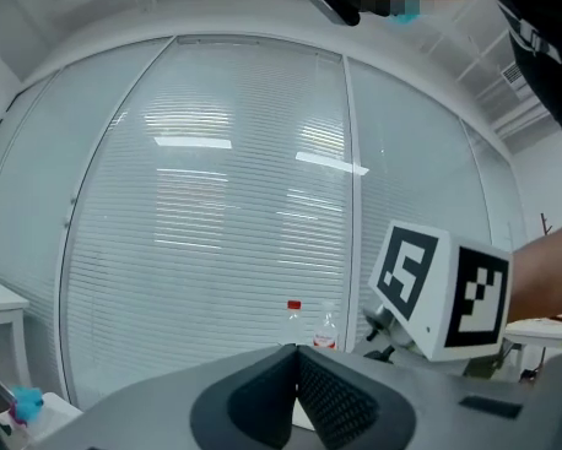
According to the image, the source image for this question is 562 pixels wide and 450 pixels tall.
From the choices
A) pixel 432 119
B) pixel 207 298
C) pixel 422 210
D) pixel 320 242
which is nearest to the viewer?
pixel 207 298

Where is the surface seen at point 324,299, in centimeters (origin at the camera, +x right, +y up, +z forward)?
(15.2, -26.1, 59.8)

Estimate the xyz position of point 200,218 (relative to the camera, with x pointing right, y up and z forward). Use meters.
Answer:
(-0.278, 0.026, 0.623)

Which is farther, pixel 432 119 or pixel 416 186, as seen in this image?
pixel 432 119

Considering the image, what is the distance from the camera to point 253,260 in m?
0.609

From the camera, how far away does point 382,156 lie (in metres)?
0.805

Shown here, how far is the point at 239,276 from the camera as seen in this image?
1.935ft

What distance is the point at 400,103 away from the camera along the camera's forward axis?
968 mm

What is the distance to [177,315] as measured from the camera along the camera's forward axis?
528 millimetres

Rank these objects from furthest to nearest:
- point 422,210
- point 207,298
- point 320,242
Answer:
point 422,210 > point 320,242 > point 207,298

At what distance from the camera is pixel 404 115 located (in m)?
0.935

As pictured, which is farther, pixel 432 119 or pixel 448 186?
pixel 432 119

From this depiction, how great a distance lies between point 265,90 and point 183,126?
422mm

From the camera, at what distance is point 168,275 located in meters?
0.559

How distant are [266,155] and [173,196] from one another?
1.247ft

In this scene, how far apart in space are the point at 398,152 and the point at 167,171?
104.6cm

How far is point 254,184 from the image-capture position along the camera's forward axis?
68.1cm

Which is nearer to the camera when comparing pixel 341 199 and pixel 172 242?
pixel 172 242

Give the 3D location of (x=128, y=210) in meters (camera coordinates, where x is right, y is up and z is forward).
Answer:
(-0.566, 0.071, 0.594)

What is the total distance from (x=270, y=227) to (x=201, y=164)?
0.356 meters

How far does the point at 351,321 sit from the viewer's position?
1.876 ft

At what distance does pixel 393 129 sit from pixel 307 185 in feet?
2.156

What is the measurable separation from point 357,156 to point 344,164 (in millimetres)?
93
